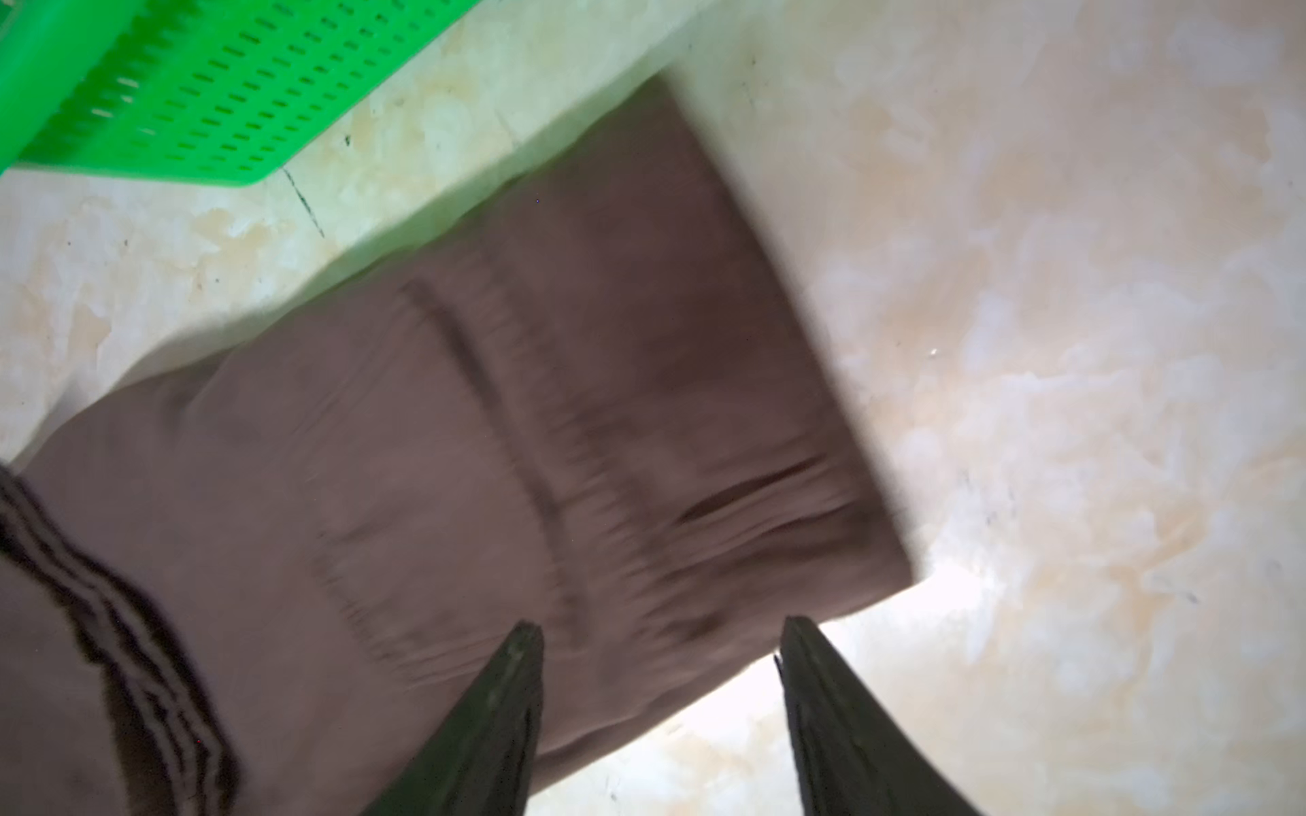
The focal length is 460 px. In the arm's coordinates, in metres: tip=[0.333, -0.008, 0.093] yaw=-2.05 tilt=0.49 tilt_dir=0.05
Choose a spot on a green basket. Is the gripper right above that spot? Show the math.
Green basket: pixel (143, 89)
Where the gripper would land: (705, 550)
Gap right in the image: about -0.162 m
Gap up in the image: about 0.134 m
Image right, in the arm's axes = (cos(yaw), sin(yaw)) = (cos(-2.05), sin(-2.05)) = (-0.461, -0.887)
Image up, in the arm's axes = (-sin(yaw), cos(yaw)) = (0.887, -0.461)
Move = gap right * image right + gap up * image up = -0.162 * (-0.461, -0.887) + 0.134 * (0.887, -0.461) = (0.194, 0.082) m
Goal = tip + move = (0.333, -0.008) + (0.194, 0.082) = (0.527, 0.074) m
Length of the move = sqrt(0.194^2 + 0.082^2) = 0.211 m
Lined up (within 0.02 m)? 0.211 >= 0.02, so no
